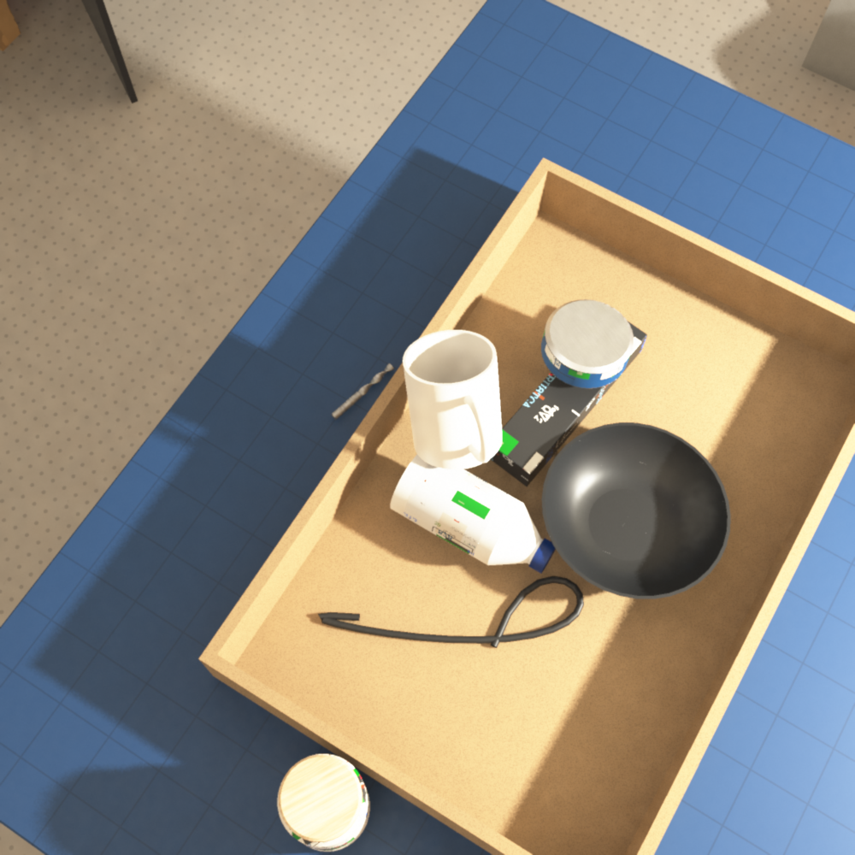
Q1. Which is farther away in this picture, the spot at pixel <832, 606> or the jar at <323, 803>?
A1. the spot at pixel <832, 606>

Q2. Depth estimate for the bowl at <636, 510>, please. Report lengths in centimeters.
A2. 110.2 centimetres

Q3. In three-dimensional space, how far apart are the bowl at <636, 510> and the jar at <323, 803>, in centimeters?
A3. 40.3 centimetres

